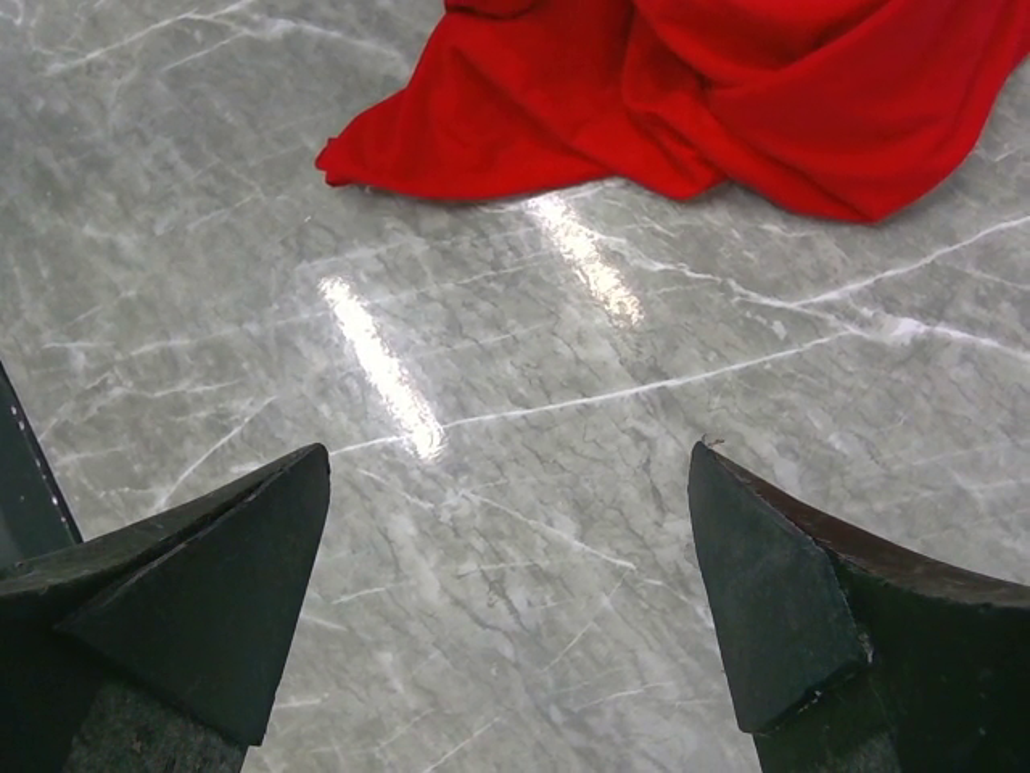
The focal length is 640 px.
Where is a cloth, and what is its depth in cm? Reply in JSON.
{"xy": [839, 108], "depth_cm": 25.2}
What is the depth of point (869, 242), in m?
0.299
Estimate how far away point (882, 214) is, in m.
0.288
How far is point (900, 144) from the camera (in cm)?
26.3
